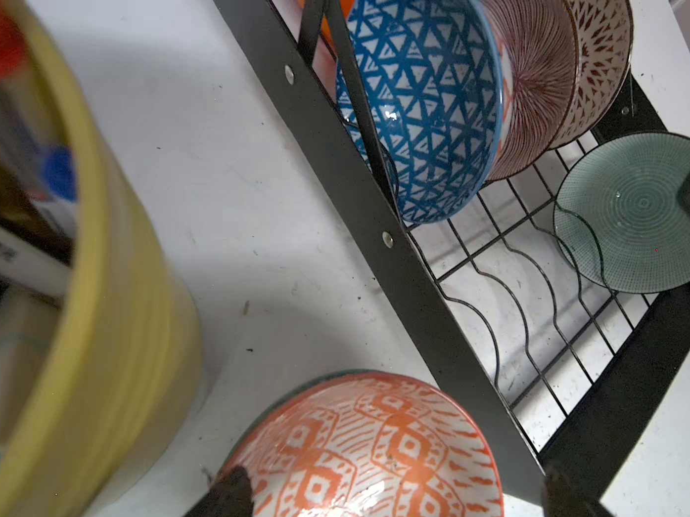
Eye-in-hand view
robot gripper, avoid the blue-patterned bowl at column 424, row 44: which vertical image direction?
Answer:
down
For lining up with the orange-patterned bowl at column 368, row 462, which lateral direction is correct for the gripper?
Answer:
left
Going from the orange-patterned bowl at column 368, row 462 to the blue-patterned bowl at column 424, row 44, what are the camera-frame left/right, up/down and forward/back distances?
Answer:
3.1 cm right, 21.7 cm up, 3.4 cm forward
